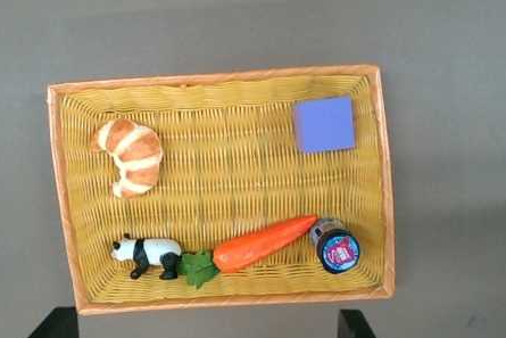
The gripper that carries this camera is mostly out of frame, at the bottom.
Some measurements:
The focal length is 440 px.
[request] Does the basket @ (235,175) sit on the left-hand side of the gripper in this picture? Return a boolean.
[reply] False
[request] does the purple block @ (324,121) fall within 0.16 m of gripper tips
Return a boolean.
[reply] False
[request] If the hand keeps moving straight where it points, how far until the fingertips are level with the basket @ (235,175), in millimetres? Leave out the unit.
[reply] 423
